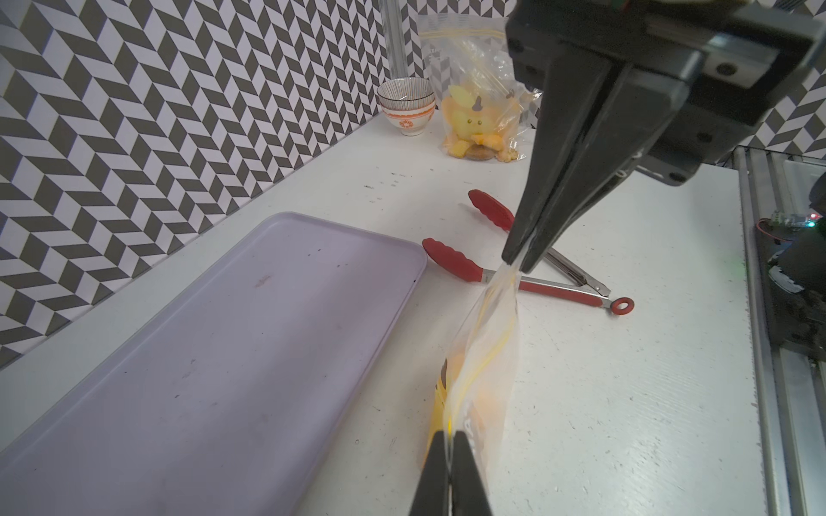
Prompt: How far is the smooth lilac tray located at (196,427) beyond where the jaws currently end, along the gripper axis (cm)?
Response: 11.1

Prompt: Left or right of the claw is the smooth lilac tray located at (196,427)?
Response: left

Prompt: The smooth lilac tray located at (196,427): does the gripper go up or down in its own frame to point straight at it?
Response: down

